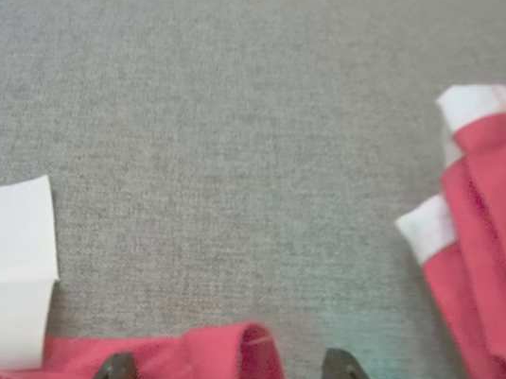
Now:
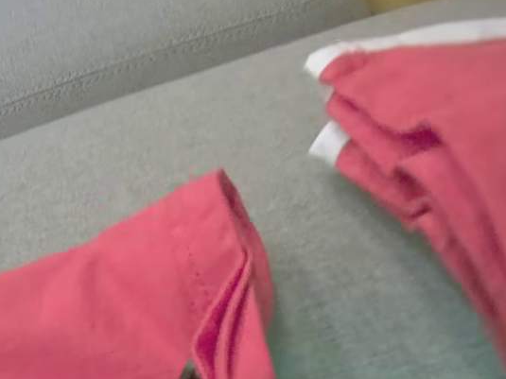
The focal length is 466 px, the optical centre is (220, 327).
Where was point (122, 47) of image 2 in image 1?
out of view
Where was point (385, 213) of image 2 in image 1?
[453, 339]
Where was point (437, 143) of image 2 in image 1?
out of view
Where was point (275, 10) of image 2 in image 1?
out of view
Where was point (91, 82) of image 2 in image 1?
out of view
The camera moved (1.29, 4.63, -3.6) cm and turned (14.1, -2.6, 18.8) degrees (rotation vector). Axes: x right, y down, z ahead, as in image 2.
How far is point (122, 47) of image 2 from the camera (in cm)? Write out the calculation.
In image 1: out of view, so can't triangulate
Depth ≈ 37.2 cm
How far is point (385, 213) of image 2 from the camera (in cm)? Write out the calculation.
In image 1: (453, 339)
Lens distortion: small
Without the rotation = (453, 339) rotated by (-14.1, 2.6, -18.8) degrees = (494, 372)
Shift in y = 372 − 213 = 159 px
Pixels from centre = 372 − 327 = 45 px
Depth = (focal length × move down − pixels from centre × move ahead) / shift = (466 × 4.63 − 45 × (-3.6)) / 159 = (2157.58 − (-162)) / 159 = 2319.58 / 159 = 14.6 cm
